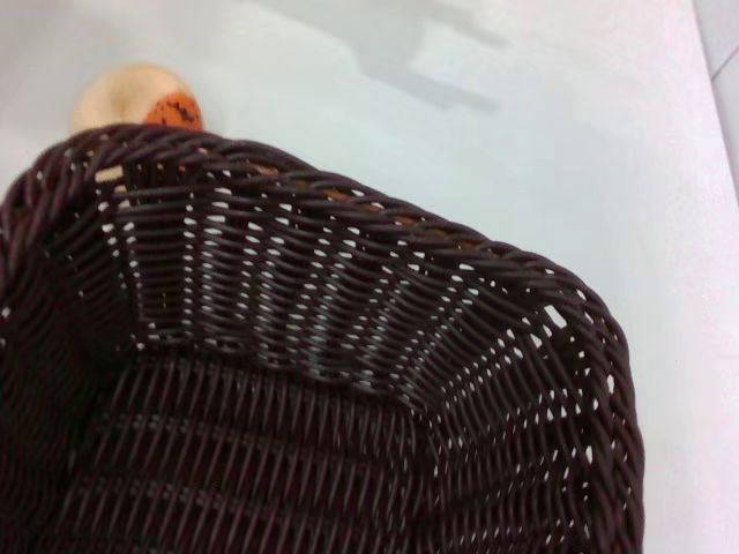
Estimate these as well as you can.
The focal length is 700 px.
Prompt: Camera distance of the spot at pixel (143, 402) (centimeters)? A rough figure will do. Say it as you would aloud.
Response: Thirty-five centimetres

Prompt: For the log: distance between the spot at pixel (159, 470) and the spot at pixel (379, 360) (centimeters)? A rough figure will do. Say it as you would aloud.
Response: Twelve centimetres

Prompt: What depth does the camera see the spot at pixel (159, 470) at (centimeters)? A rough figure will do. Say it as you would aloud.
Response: Thirty-four centimetres

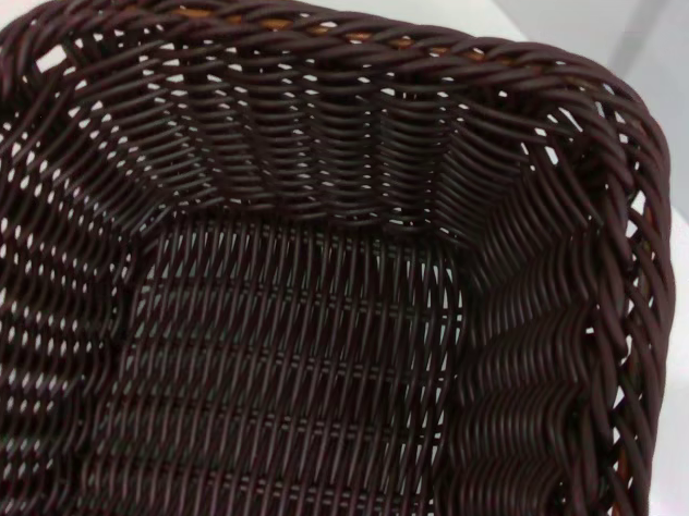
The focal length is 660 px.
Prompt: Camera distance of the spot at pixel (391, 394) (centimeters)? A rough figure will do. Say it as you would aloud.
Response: Thirty centimetres

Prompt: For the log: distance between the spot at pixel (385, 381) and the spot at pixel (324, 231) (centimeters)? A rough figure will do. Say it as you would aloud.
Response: Eight centimetres

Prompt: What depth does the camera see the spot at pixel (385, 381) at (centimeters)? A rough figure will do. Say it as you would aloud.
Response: Thirty centimetres

